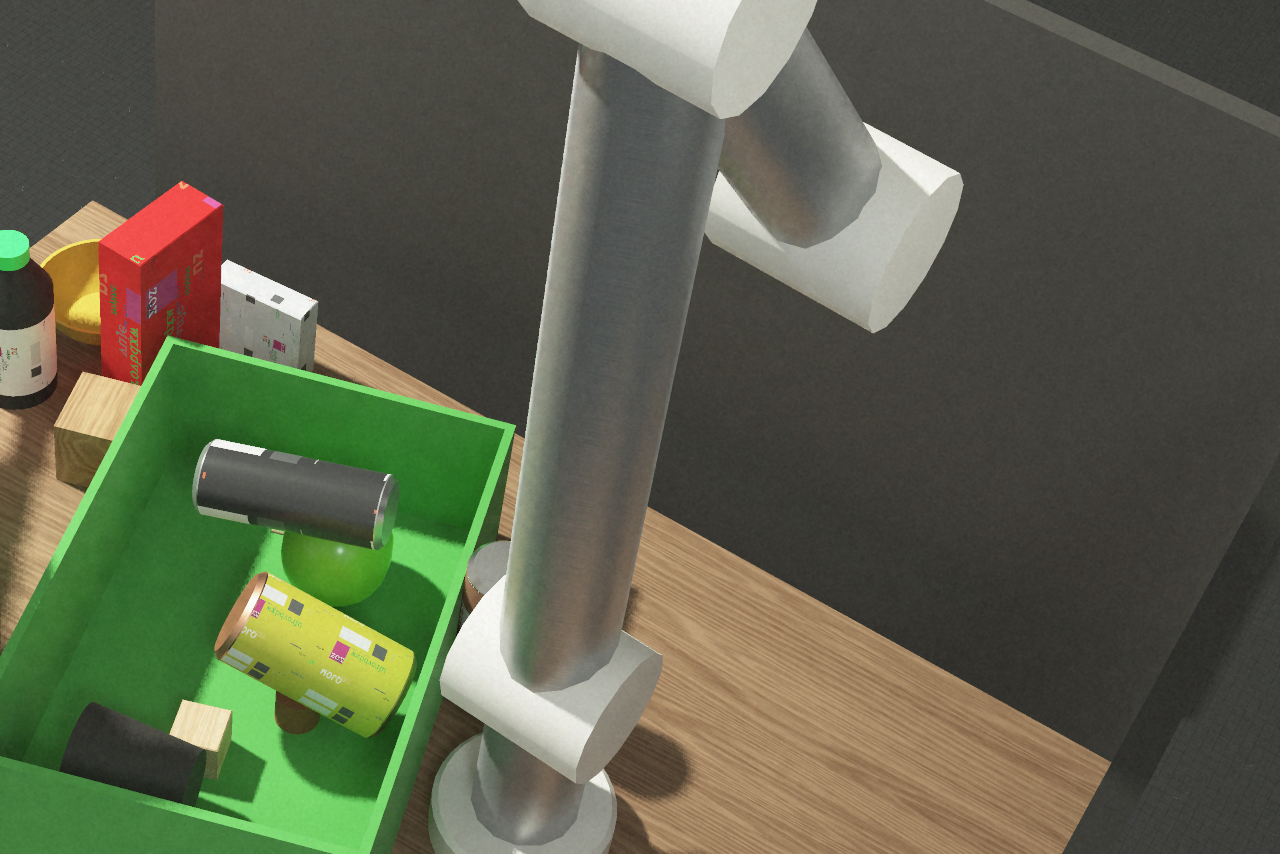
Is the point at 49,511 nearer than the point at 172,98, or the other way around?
the point at 49,511

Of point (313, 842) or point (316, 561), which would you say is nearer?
point (313, 842)

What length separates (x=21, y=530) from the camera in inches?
63.49

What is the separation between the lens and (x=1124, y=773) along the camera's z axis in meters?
1.088

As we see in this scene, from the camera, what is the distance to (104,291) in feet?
5.271

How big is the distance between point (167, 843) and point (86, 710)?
0.388 ft

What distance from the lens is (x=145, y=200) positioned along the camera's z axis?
3.224m

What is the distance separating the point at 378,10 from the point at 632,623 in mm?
505

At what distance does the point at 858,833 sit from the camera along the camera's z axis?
5.073 feet

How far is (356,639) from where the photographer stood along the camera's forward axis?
147.4 centimetres

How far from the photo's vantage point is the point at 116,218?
1851 mm

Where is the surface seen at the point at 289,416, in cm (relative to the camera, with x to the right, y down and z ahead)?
(-25.7, -0.8, 162.7)

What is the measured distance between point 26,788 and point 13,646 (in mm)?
97

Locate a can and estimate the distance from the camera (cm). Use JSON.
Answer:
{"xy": [295, 494], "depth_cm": 150.6}

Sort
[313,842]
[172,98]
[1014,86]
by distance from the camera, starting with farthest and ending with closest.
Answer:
[172,98] → [1014,86] → [313,842]

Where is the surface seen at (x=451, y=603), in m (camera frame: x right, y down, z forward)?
(-0.125, 0.117, 1.476)

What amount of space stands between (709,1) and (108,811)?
69.0 cm

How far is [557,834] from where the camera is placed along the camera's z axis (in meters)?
1.459
